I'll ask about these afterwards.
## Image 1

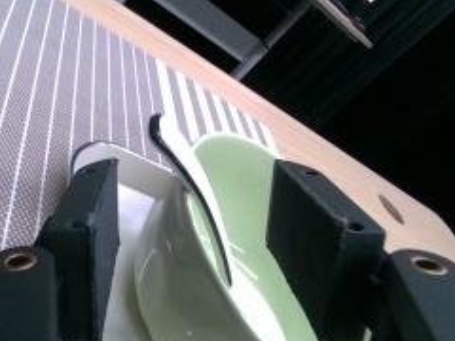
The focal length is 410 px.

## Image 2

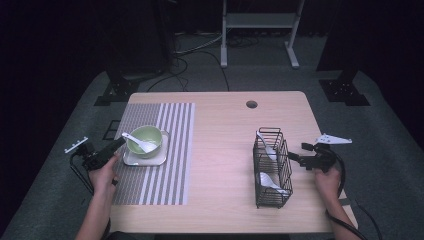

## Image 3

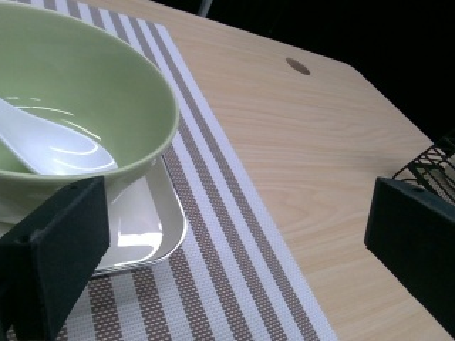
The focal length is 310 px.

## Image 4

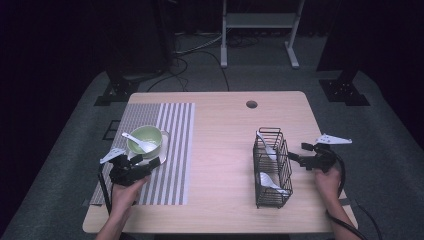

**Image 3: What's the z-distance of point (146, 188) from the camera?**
19.9 centimeters

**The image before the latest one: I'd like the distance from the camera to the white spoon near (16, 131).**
13.5 centimeters

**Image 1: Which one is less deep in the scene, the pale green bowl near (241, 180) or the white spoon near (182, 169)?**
The white spoon

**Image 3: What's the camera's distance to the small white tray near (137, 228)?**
17.6 centimeters

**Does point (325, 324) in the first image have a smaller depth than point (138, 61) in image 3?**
Yes

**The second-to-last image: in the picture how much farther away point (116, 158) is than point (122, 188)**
4.9 centimeters

